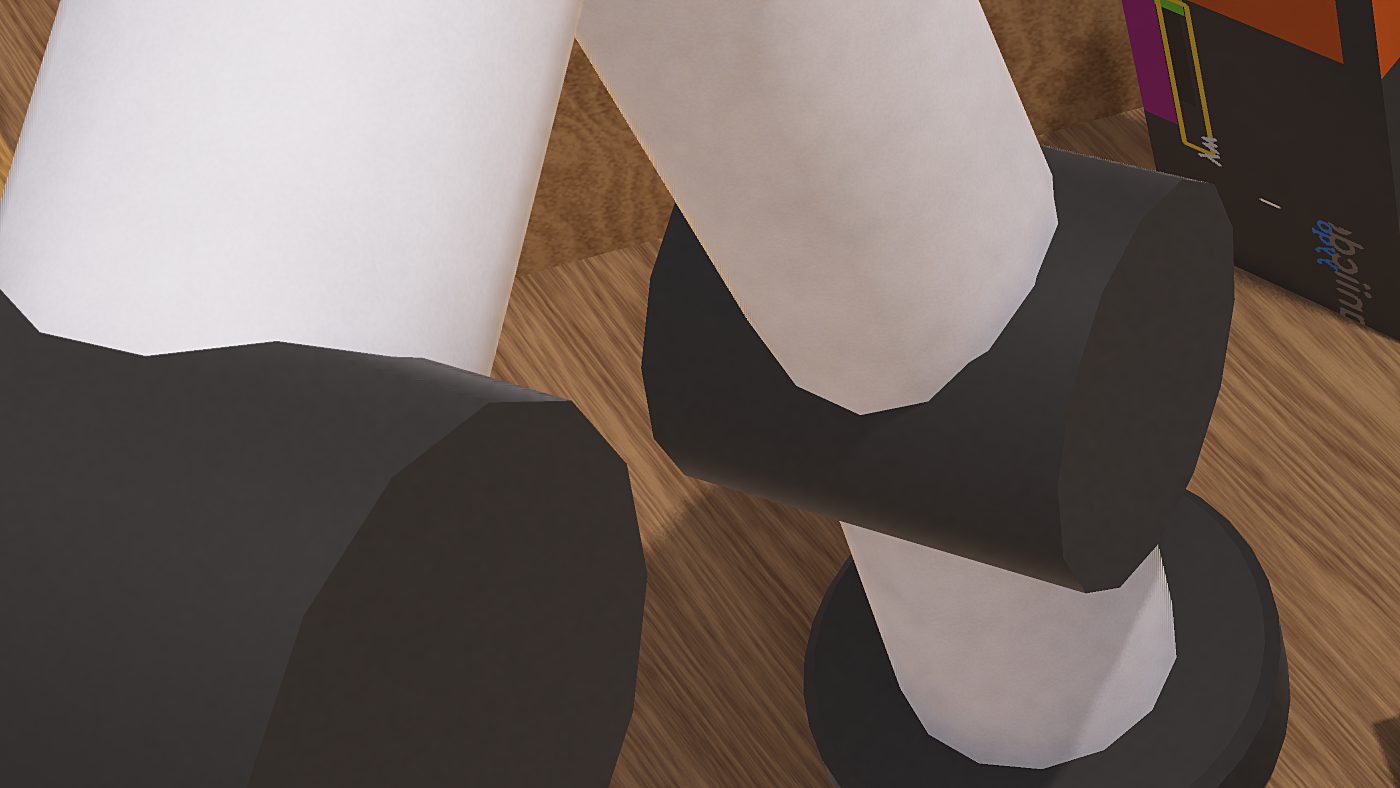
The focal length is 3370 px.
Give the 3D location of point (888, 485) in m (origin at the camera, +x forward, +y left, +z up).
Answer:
(0.815, -0.046, -0.022)

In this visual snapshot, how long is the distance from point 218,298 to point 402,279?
0.094 ft

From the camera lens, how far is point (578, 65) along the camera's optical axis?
1.069 metres

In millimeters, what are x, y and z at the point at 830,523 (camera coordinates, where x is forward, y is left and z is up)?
(1050, -41, -40)

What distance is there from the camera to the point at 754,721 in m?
1.013

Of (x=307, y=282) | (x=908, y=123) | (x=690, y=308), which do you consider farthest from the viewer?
(x=690, y=308)

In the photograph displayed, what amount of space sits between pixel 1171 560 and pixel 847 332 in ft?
0.764

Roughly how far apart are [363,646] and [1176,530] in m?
0.548

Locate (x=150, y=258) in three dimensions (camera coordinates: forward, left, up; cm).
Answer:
(49.1, 8.0, 2.0)

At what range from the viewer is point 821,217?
72.5 centimetres

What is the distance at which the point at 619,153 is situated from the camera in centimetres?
110.2

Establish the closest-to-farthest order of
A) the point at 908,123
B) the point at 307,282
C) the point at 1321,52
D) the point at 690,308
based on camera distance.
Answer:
1. the point at 307,282
2. the point at 908,123
3. the point at 690,308
4. the point at 1321,52

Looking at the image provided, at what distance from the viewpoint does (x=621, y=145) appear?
1.100 metres

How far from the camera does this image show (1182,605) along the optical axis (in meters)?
0.960

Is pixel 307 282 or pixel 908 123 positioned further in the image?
pixel 908 123

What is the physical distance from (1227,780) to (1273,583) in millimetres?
89

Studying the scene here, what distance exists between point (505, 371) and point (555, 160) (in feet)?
0.240

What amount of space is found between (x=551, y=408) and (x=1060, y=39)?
628mm

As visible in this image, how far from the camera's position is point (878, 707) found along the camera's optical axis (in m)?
0.964

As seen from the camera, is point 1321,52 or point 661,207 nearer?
point 1321,52

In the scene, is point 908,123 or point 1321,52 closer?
point 908,123

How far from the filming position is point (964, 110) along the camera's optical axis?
0.726 m

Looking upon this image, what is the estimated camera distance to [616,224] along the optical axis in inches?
44.44
